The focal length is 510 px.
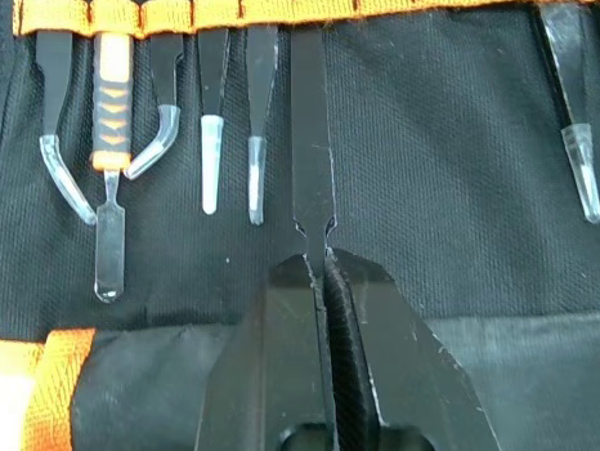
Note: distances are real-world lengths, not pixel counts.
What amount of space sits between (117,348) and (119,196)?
0.125ft

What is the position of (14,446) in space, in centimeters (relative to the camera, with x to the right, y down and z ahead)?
(-6.7, 5.2, 11.6)

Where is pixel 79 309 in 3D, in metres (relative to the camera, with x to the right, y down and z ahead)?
(-0.055, 0.021, 0.124)

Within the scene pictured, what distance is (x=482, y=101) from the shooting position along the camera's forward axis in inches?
5.33

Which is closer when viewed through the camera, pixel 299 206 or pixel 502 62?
pixel 299 206

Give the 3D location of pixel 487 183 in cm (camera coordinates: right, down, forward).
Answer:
(4.8, -1.1, 13.2)

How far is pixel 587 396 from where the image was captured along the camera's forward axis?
0.122 m

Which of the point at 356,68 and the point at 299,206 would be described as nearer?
the point at 299,206

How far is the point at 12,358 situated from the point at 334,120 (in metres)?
0.100

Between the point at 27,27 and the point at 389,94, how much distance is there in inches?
3.85

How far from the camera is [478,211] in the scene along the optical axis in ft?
0.433

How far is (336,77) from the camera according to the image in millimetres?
137

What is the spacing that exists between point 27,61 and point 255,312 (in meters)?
0.105

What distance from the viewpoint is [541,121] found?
13.6 centimetres

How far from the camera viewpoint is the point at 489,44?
0.456ft

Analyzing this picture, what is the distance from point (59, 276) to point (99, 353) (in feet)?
0.072

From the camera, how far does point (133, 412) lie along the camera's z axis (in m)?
0.114

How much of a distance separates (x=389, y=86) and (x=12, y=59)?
101 millimetres

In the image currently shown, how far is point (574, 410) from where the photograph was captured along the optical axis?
12.1 centimetres

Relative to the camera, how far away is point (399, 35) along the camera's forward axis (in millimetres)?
139
